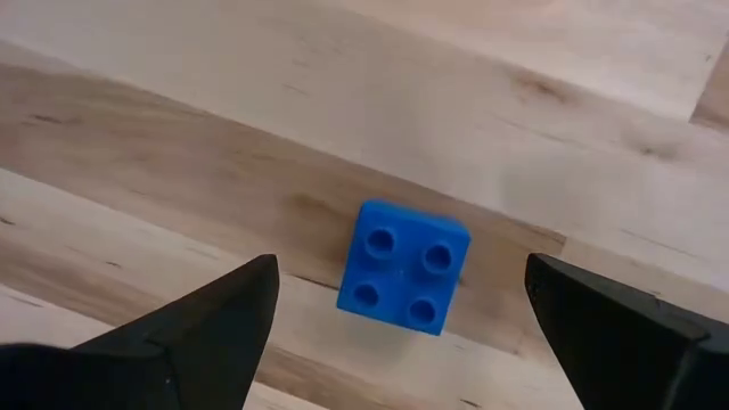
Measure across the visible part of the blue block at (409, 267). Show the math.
Physical span ~ 3.2 cm
Endpoints: (348, 252), (456, 280)
Span in the image = sqrt((456 - 348)**2 + (280 - 252)**2) = 112 px
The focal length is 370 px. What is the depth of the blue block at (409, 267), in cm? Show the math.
Depth = focal length * physical span / span in the image = 370 * 3.2 / 112 = 10.6 cm
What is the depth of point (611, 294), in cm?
7.7
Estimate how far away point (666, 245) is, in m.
0.117
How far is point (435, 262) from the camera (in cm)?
10.6
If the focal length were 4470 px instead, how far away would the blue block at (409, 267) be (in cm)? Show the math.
Depth = focal length * physical span / span in the image = 4470 * 3.2 / 112 = 127.7 cm
